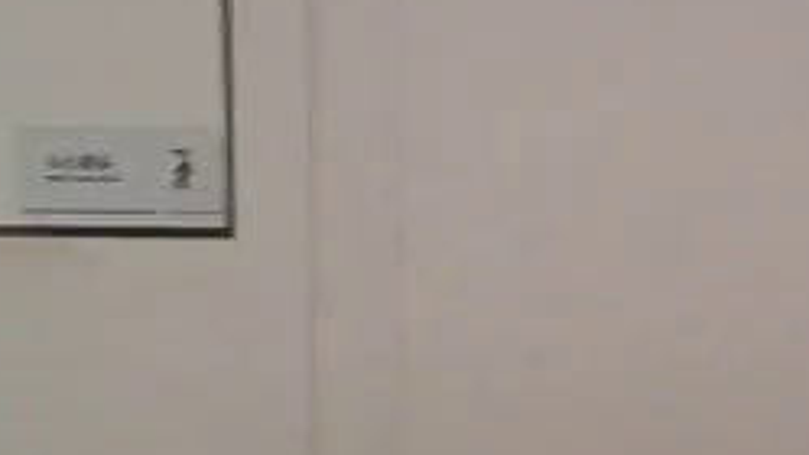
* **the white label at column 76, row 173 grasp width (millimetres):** 48
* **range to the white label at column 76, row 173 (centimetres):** 83
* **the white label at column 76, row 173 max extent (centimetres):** 11
